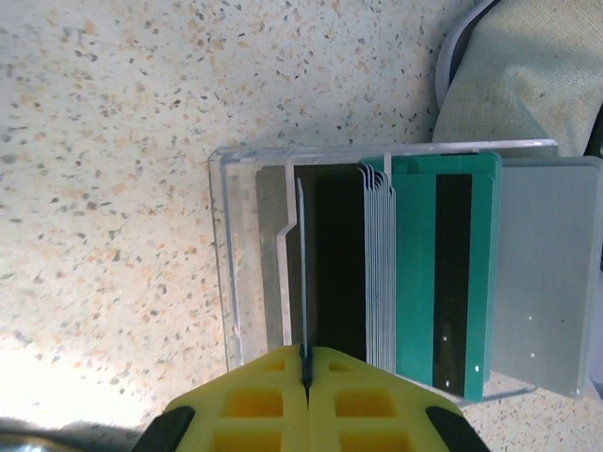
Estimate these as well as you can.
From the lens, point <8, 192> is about 0.126 m away.
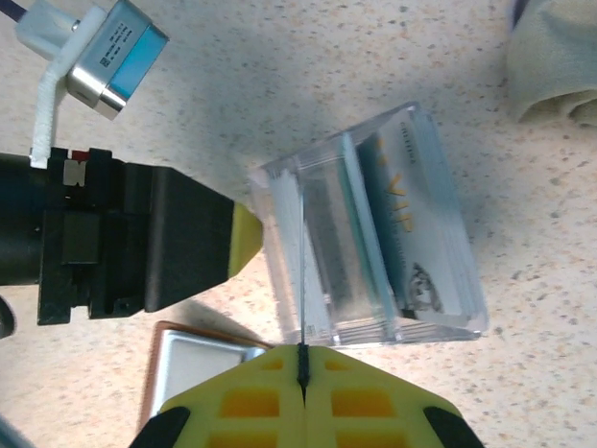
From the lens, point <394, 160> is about 0.166 m away.
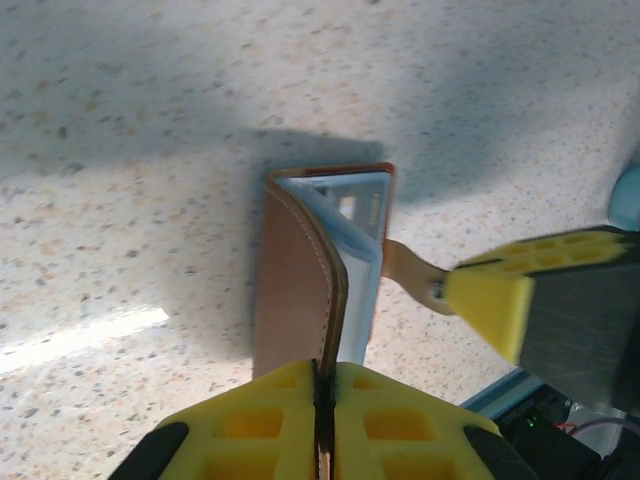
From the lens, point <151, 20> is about 0.133 m away.
